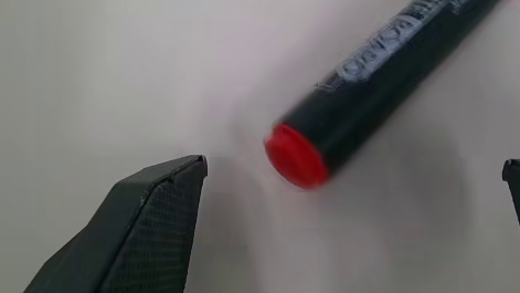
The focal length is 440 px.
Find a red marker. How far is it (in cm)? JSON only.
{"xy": [311, 142], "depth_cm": 10.2}
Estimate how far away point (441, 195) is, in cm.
10.8
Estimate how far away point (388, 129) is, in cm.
11.4
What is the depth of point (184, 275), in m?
0.083
